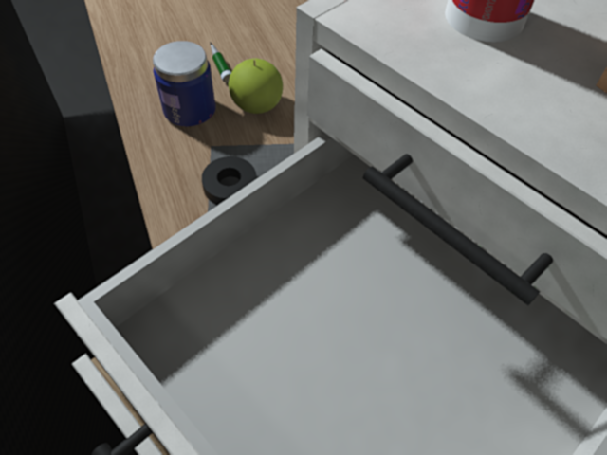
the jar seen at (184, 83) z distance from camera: 0.728 m
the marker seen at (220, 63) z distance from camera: 0.850 m
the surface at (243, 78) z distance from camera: 0.758 m
